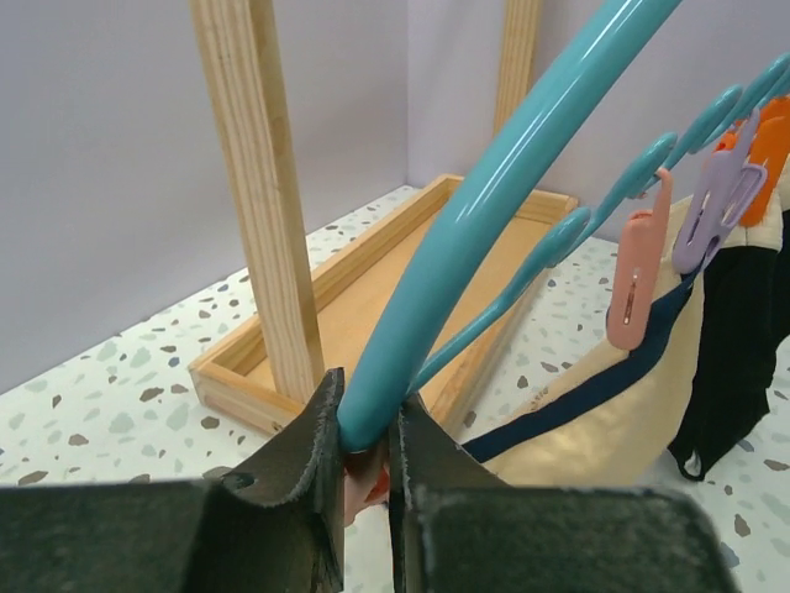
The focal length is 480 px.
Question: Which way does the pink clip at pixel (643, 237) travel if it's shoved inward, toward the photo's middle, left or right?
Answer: Left.

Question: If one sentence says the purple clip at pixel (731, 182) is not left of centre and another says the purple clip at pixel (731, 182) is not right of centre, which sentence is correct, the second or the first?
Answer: The first.

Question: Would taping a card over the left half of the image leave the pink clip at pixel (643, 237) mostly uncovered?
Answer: Yes.

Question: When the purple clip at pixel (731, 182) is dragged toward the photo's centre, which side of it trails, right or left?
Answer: Right.

